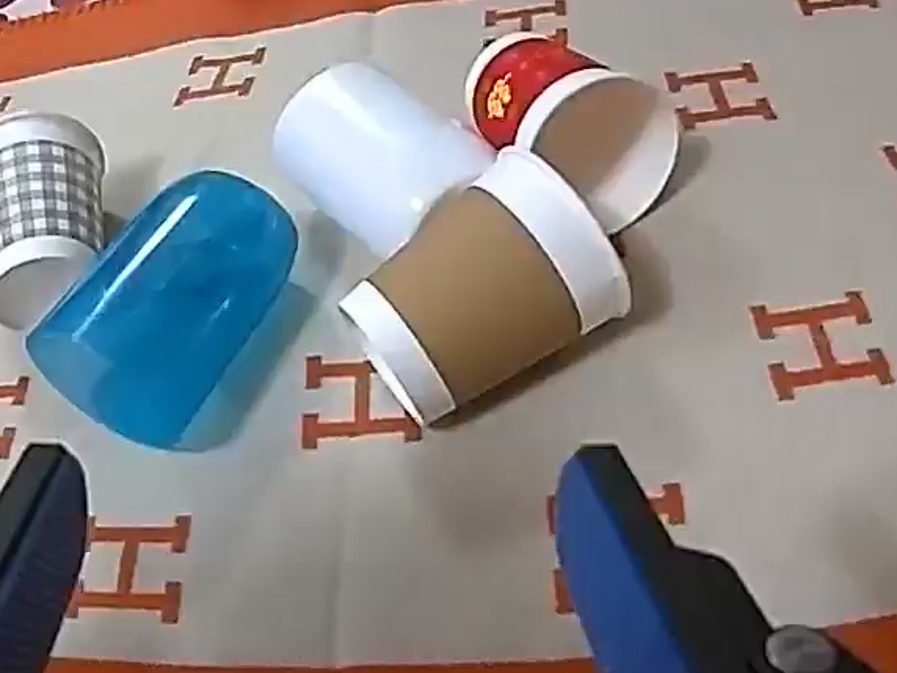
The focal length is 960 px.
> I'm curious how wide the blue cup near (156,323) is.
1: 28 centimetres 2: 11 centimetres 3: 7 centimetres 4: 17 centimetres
3
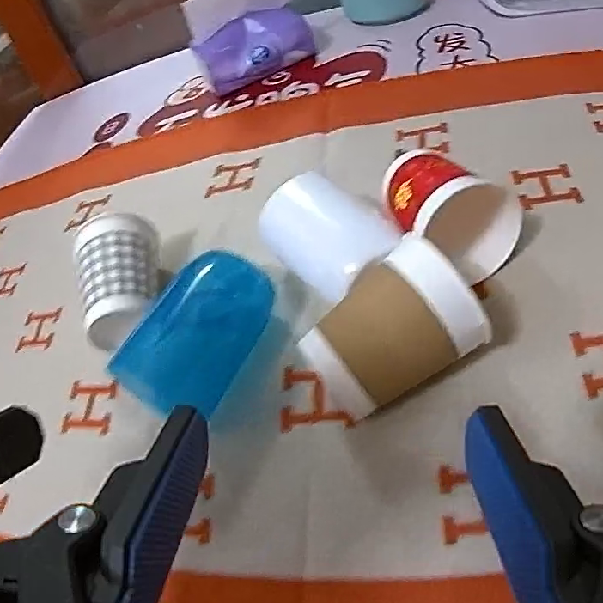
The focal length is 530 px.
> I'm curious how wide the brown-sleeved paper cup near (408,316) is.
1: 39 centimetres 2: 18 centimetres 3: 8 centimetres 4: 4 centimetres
3
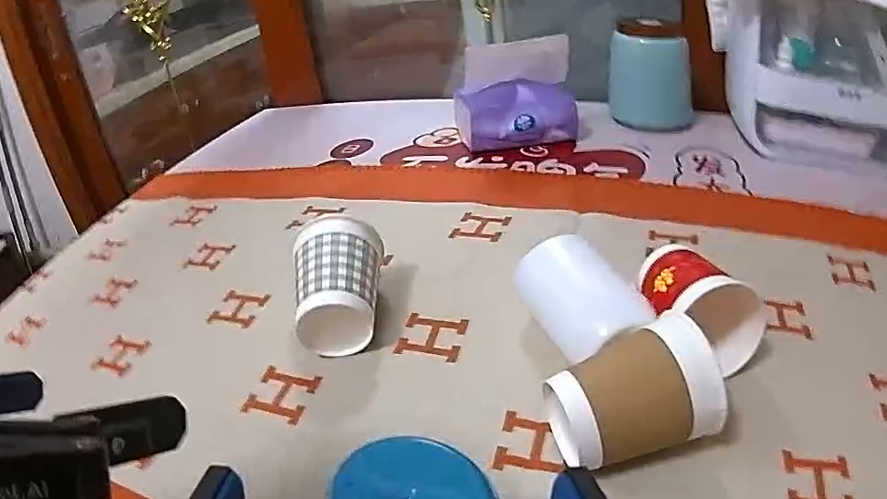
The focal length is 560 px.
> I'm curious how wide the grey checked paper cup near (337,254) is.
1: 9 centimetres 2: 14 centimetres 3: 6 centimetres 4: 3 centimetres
3
